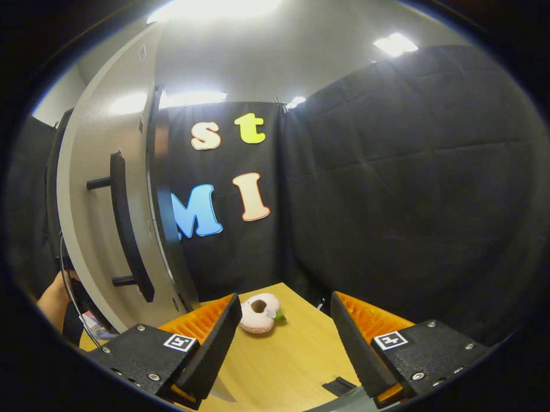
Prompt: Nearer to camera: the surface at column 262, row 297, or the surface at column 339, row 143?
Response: The surface at column 262, row 297

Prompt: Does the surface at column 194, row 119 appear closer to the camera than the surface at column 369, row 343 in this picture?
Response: No

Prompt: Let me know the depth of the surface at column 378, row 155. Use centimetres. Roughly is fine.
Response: Approximately 62 cm

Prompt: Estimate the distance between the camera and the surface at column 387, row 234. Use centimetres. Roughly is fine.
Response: Approximately 61 cm

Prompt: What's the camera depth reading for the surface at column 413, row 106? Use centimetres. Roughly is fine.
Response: Approximately 45 cm

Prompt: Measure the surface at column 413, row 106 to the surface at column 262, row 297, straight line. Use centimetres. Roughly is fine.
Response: Approximately 101 cm

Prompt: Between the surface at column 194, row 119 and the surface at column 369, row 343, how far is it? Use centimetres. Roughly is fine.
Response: Approximately 123 cm

